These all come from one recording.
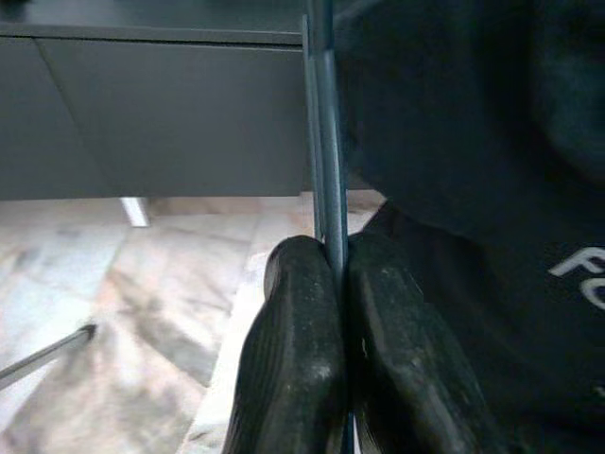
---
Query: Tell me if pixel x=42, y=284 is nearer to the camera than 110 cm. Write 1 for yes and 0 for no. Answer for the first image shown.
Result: 1
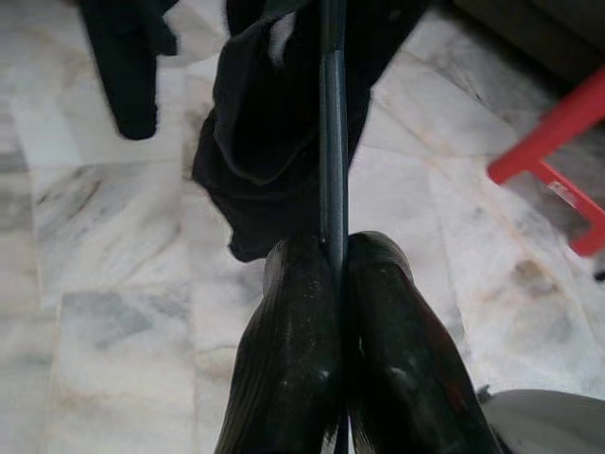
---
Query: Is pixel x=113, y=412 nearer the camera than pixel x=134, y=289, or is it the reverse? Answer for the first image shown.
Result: pixel x=113, y=412
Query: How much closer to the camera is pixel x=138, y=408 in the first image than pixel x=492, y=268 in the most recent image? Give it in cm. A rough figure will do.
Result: 20 cm
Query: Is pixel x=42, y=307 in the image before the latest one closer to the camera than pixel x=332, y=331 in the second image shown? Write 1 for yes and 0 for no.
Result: 0
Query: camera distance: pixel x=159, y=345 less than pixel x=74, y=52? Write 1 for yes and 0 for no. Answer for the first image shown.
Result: 0
